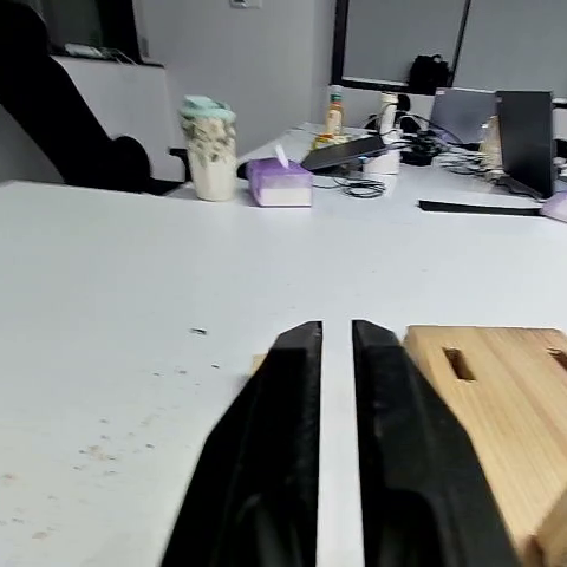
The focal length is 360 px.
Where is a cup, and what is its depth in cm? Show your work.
Location: (209, 118)
Edges: (188, 148), (235, 148)
Apparent size = 235 - 188 = 47 px
Physical size ≈ 7.4 cm
Depth = focal length * physical size / apparent size = 360 * 7.4 / 47 = 56.7 cm
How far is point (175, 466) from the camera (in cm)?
19.7
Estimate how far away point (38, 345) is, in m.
0.270
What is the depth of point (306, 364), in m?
0.077
